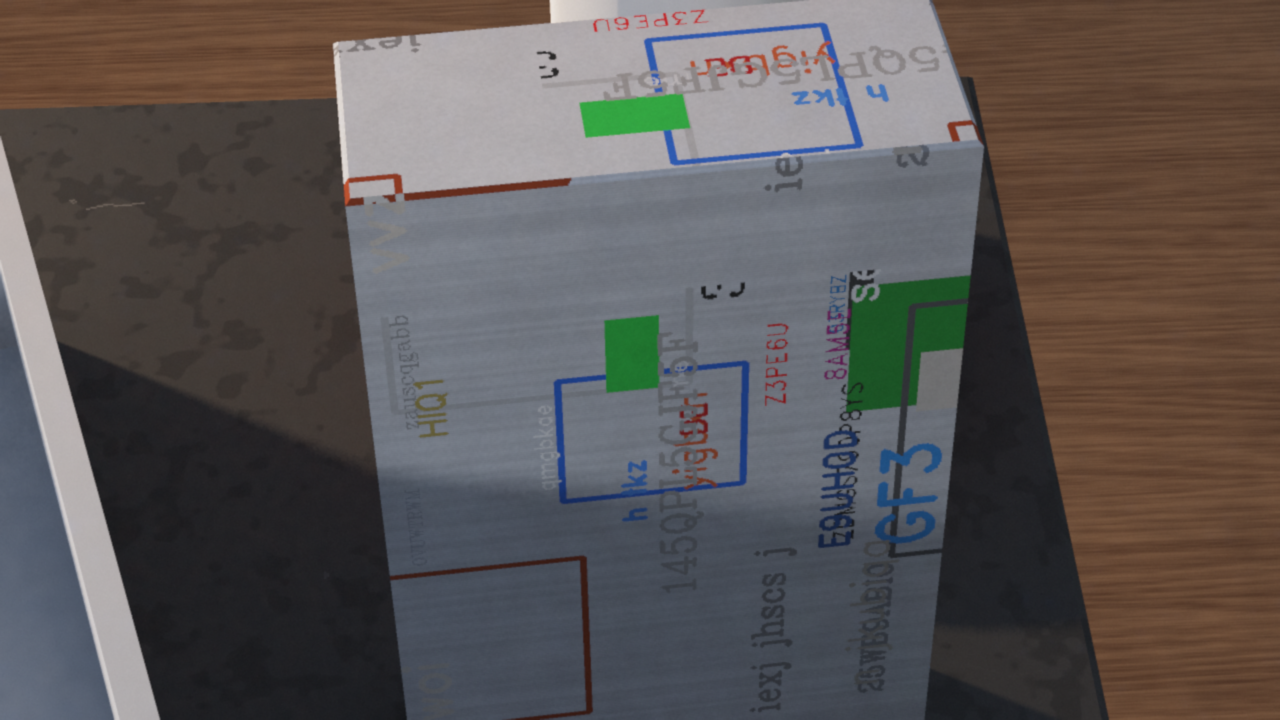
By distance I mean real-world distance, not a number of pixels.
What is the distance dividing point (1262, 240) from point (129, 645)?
1.464 metres

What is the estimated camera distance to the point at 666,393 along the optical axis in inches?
16.37

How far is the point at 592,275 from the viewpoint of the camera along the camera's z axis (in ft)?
1.299

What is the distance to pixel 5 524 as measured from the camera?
0.554 m

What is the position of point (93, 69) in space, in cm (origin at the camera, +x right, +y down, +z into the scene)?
(-40.0, -21.3, 190.1)

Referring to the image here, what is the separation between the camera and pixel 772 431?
1.395ft

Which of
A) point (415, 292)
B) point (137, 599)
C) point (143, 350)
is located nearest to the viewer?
point (415, 292)

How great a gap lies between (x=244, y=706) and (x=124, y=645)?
0.479 ft

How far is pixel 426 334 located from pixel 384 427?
0.021m

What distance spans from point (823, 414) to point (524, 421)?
0.049 meters

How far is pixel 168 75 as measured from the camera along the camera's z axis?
74.59 inches

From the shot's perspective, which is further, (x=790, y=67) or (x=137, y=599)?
(x=137, y=599)

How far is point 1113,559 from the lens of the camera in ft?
5.080

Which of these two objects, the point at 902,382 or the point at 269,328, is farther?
the point at 269,328

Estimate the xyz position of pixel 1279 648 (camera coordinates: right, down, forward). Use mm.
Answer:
(369, 166, 1498)

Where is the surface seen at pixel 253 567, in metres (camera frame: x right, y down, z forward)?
(-0.082, 0.044, 0.549)

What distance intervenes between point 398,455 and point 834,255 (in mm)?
78

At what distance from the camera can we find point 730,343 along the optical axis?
410 mm

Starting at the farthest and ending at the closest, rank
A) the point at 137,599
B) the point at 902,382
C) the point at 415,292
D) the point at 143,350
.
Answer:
the point at 143,350 > the point at 137,599 > the point at 902,382 > the point at 415,292

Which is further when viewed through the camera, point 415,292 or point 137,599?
point 137,599

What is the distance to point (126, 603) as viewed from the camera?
0.385 meters

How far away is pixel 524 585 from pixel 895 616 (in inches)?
2.69

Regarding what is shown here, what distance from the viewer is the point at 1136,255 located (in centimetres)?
174.2
